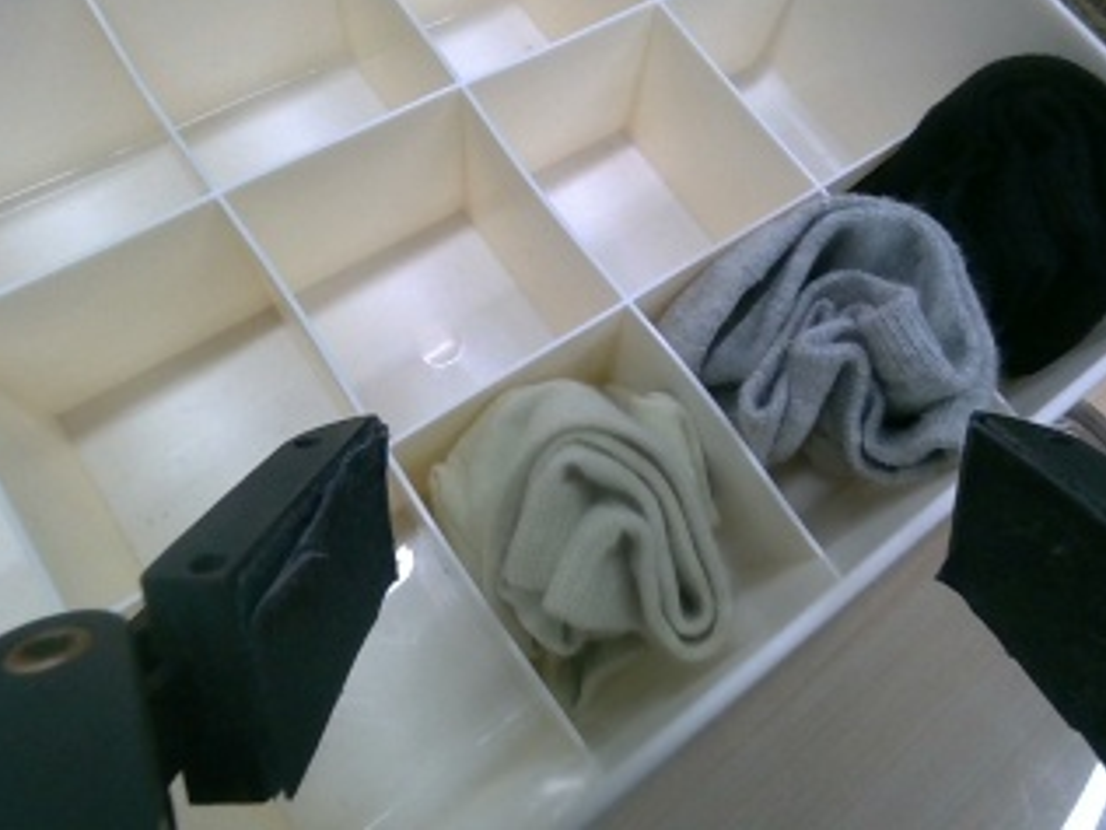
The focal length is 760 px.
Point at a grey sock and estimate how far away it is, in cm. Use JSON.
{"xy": [848, 348], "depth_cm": 13.7}
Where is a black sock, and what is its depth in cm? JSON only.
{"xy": [1044, 183], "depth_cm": 16.0}
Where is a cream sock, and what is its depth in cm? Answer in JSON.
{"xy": [600, 523], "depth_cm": 11.7}
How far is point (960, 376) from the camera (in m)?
0.129
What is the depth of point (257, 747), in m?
0.064
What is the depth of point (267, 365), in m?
0.188
